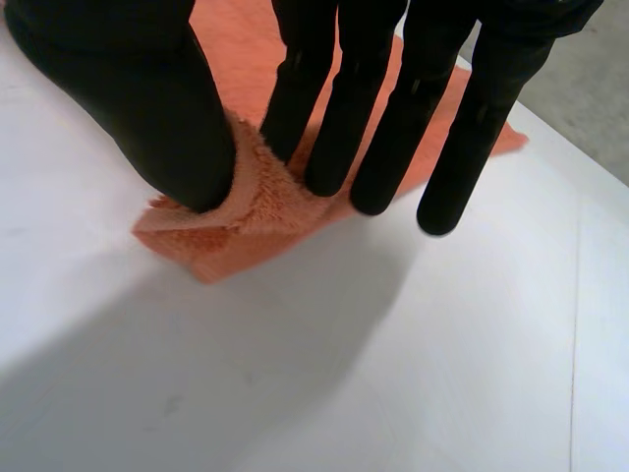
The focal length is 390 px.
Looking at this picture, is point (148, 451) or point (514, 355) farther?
point (514, 355)

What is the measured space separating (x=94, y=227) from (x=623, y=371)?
29.2 cm

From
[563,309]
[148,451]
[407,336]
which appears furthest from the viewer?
[563,309]

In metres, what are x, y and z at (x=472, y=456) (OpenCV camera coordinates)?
(0.065, 0.090, 0.155)

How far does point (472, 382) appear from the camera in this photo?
0.566ft

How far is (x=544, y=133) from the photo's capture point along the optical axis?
0.477 metres

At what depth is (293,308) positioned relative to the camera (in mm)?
152

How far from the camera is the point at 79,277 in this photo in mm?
125

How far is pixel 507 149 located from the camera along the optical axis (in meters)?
0.367

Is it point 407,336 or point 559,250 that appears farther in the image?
point 559,250

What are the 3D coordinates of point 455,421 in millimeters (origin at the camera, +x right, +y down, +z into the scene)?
(60, 78, 159)

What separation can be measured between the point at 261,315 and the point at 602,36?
1.812 ft

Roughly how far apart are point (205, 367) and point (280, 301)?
0.037 metres

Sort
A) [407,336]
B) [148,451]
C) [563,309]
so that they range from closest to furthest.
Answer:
[148,451]
[407,336]
[563,309]

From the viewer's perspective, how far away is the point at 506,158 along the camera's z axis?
0.354m

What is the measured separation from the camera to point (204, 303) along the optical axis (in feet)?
0.454

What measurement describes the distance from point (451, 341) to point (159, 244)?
13.5 centimetres

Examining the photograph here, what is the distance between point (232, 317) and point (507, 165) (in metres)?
0.303

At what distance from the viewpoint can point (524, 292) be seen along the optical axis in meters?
0.230

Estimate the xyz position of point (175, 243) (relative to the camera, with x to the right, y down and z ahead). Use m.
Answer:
(-0.048, 0.004, 0.137)

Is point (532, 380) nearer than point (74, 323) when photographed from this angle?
No

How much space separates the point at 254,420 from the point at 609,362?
22.2cm

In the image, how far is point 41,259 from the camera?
123mm
